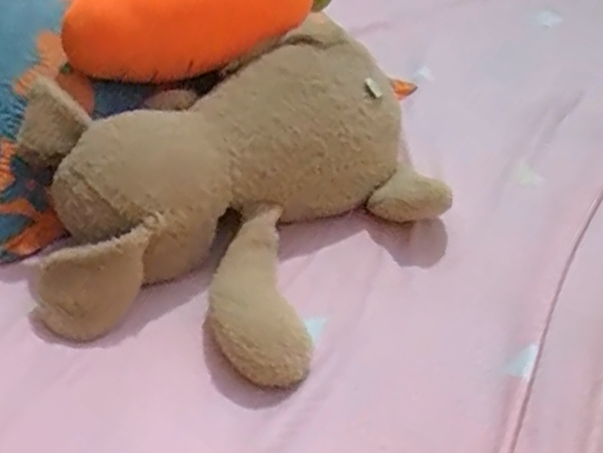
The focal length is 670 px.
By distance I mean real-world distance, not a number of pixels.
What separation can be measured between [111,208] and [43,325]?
14.1 centimetres

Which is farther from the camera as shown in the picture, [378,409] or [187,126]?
[187,126]

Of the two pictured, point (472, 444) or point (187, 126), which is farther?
point (187, 126)

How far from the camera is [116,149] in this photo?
704mm

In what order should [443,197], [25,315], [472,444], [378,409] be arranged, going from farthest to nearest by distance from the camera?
[443,197], [25,315], [378,409], [472,444]

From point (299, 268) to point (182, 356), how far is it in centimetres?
17.7

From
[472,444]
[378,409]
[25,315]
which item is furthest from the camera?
[25,315]

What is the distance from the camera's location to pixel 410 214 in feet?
2.620

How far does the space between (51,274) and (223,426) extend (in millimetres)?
244

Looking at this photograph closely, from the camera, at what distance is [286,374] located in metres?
0.604

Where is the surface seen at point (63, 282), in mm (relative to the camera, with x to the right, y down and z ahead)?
(-239, 56, 669)

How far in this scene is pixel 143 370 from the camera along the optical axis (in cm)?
64.9

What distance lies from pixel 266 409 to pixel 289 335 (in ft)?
0.234

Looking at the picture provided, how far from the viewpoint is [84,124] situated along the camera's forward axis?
0.718 metres

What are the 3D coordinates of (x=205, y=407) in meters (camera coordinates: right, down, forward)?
(-0.089, 0.168, 0.617)

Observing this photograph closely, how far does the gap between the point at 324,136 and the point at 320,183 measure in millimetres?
58

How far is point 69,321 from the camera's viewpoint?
661mm

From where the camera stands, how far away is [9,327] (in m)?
0.690

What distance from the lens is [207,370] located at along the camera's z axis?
2.112 feet

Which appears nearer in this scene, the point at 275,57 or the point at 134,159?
the point at 134,159

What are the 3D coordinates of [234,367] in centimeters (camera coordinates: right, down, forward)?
(-6.4, 13.3, 62.8)

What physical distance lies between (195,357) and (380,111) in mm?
378

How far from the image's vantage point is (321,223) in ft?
2.639
